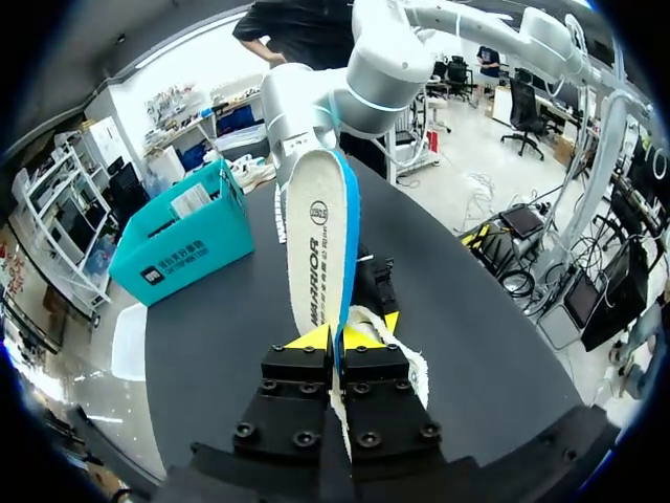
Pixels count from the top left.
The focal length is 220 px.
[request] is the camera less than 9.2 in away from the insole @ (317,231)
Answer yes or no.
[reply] Yes.
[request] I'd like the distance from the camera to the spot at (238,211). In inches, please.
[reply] 16.6 in.
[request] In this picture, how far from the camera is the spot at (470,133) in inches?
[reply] 90.9 in.
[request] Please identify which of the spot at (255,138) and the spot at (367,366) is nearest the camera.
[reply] The spot at (367,366).
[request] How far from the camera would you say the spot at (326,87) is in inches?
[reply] 10.1 in.
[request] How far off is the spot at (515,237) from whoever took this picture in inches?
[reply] 31.8 in.
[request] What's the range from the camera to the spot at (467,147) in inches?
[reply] 81.0 in.
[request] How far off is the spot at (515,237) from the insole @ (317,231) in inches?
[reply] 43.6 in.
